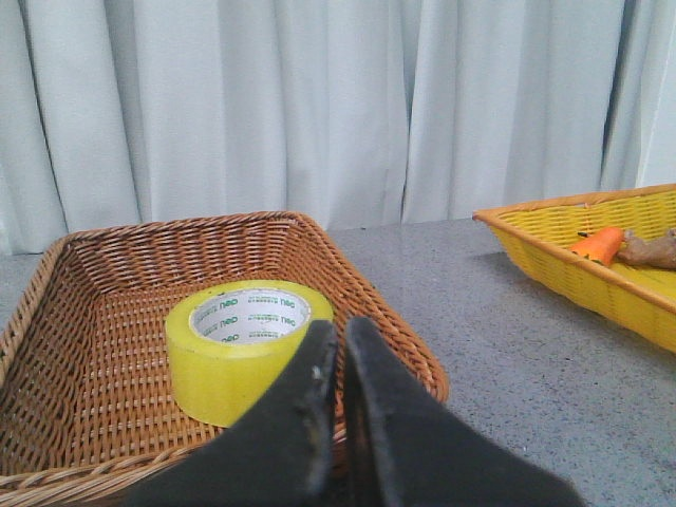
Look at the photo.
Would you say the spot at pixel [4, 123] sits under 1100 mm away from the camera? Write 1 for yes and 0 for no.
1
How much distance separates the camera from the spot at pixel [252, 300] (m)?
0.391 m.
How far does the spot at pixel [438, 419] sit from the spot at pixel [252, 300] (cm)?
33.2 cm.
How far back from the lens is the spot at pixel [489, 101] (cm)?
73.5 cm.
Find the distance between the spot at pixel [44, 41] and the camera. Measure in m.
0.546 m.
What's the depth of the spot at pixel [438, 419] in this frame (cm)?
7.0 cm.
